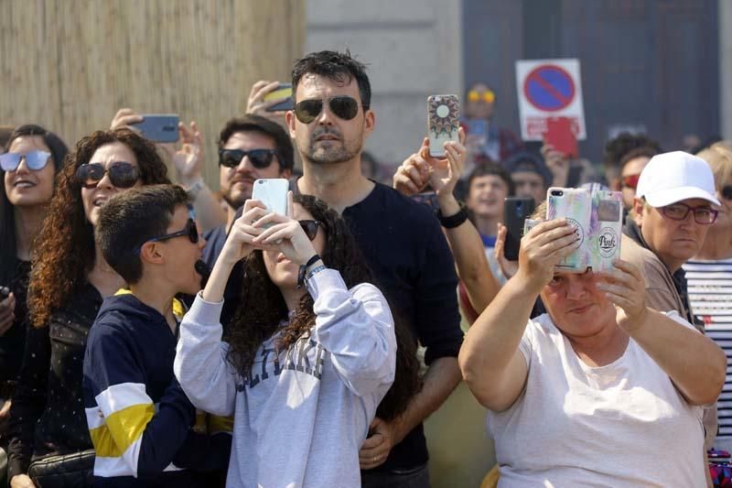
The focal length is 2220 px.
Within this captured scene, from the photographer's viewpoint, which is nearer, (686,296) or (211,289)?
(211,289)

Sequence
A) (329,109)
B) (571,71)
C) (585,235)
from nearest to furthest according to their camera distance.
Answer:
(585,235) < (329,109) < (571,71)

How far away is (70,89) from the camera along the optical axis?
425 inches

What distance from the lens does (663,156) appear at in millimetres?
8156

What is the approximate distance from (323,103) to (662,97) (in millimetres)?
22533

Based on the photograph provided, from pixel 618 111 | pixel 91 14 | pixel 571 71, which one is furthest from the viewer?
pixel 618 111

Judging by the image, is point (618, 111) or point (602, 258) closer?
point (602, 258)

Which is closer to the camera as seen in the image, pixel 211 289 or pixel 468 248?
pixel 211 289

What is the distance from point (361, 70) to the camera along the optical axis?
8.02m

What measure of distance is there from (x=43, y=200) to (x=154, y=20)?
70.0 inches

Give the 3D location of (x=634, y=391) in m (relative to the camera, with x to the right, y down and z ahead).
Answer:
(0.81, 0.44, 6.68)

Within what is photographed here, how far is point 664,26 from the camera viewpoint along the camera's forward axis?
30031mm

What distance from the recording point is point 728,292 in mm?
8984

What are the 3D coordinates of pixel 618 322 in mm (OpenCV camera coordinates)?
(725, 226, 6379)

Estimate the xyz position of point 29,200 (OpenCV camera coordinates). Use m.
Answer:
(-1.37, -0.18, 9.08)

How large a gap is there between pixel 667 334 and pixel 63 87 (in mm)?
5056

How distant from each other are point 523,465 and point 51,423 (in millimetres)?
1579

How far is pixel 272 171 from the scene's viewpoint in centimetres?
971

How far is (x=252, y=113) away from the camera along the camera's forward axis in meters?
9.84

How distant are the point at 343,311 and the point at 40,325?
173 cm

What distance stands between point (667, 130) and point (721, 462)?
22103mm

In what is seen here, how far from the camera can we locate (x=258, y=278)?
7066 millimetres

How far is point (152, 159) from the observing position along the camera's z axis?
27.7 ft
